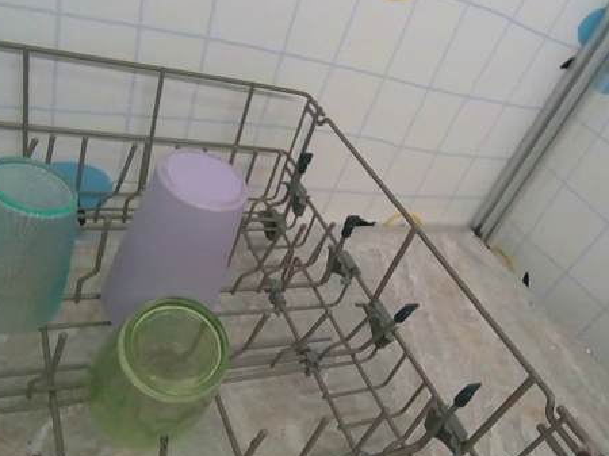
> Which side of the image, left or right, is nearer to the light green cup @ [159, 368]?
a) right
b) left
b
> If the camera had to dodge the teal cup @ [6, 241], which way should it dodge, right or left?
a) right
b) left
a
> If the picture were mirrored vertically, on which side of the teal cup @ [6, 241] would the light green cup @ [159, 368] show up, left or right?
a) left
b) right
b
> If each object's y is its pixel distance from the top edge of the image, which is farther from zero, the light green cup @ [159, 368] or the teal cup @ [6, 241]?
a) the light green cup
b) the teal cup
a
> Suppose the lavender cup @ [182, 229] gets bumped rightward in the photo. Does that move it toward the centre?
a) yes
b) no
a
